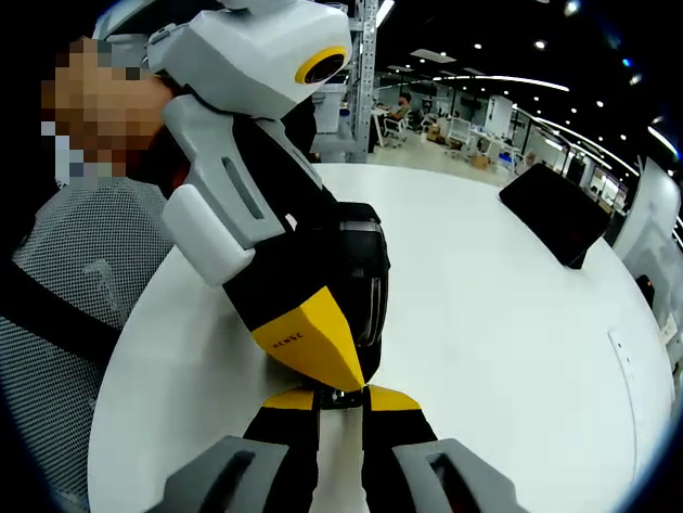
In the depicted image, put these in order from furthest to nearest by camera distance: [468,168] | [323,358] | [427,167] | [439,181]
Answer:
1. [468,168]
2. [427,167]
3. [439,181]
4. [323,358]

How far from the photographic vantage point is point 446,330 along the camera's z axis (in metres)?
0.162

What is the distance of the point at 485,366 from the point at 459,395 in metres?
0.035

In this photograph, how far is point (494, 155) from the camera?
3.171 meters

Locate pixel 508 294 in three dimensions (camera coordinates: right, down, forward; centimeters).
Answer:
(17.6, 3.7, 19.3)

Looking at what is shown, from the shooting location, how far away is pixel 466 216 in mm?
314

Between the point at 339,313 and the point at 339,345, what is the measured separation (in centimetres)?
1.2

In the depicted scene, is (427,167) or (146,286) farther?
(427,167)

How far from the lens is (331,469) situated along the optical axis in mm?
86

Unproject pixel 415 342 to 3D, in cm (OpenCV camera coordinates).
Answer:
(5.5, 6.2, 15.4)

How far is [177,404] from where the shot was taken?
0.103 m

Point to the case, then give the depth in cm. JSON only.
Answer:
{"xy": [342, 287], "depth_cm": 9.1}

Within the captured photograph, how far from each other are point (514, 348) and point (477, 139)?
4498 mm

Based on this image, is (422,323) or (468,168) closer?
(422,323)

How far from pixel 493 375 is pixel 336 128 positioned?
116.4cm

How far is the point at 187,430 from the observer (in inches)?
3.55

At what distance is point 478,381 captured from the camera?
0.415ft

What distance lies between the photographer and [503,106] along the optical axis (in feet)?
10.981
